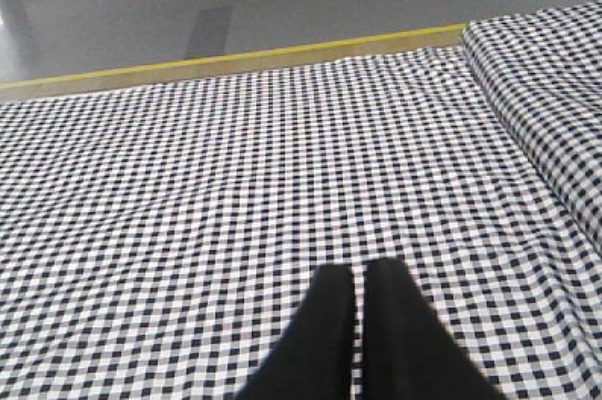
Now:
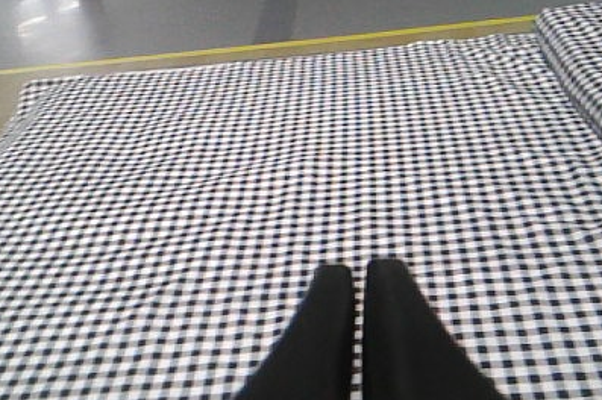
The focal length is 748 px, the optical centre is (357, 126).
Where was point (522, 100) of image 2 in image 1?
[449, 117]
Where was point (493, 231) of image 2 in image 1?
[418, 258]
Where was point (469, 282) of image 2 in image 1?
hidden
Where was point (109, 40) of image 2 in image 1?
[36, 59]
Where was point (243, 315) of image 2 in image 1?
[154, 365]
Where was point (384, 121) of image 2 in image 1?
[309, 144]
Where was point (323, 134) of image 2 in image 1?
[246, 159]
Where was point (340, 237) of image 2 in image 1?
[261, 271]
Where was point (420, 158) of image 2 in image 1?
[346, 182]
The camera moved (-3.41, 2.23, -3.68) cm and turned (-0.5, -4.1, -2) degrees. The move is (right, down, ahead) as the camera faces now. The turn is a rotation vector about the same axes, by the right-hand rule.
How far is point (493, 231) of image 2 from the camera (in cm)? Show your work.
Match in image 1: (418, 258)
Lens distortion: small
Corrected for the turn = (418, 258) rotated by (0.5, 4.1, 2) degrees = (468, 255)
Disparity in x = 468 − 493 = -25 px
Pixels from centre = 468 − 357 = 111 px
Depth = (focal length × move right − pixels from centre × move ahead) ÷ disparity = (748 × (-3.41) − 111 × (-3.68)) ÷ (-25) = (-2550.68 − (-408.48)) ÷ (-25) = -2142.2 ÷ (-25) = 85.7 cm
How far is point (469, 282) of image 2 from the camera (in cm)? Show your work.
Match in image 1: hidden, so can't triangulate
Estimated depth ≈ 78.9 cm
